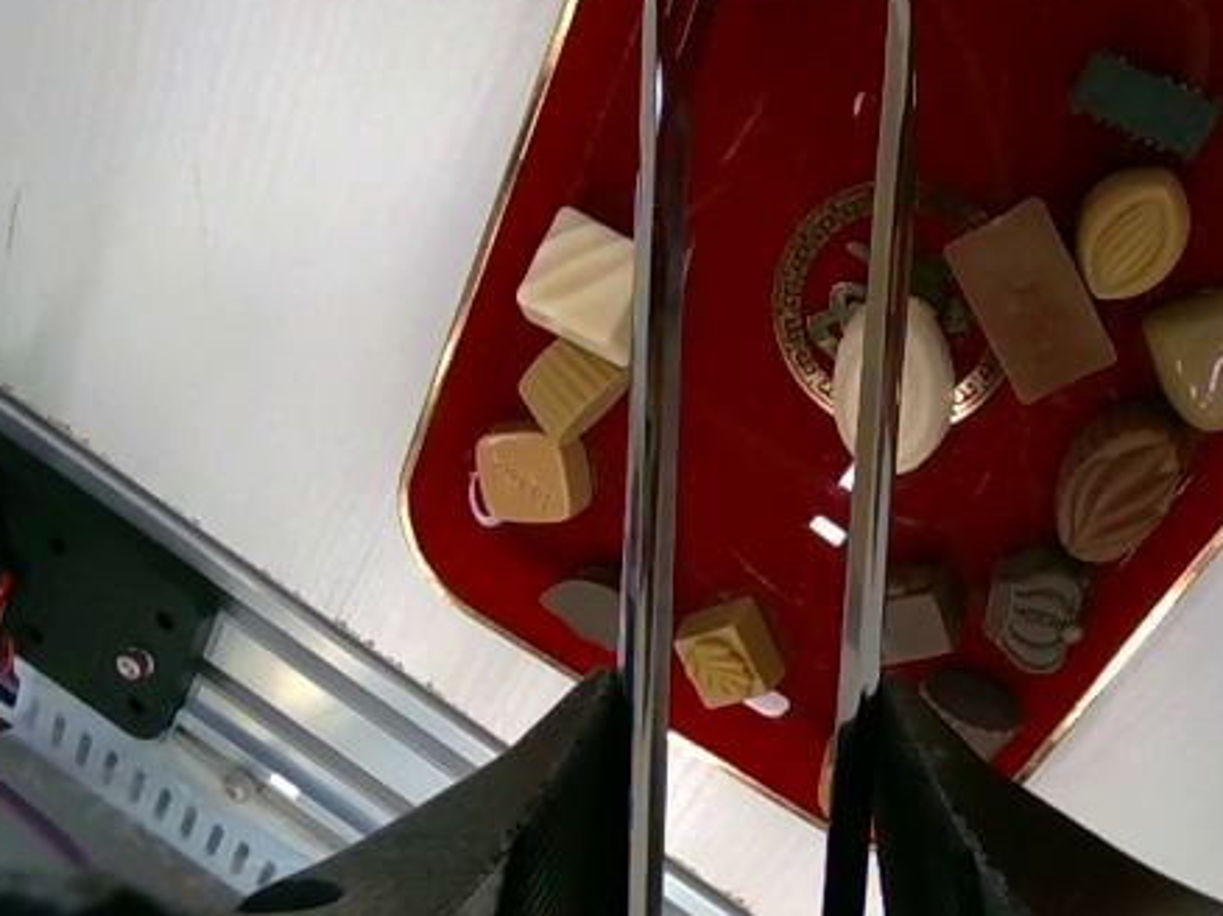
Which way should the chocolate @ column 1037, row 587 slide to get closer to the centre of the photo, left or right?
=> Left
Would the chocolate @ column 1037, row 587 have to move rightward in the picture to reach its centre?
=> No
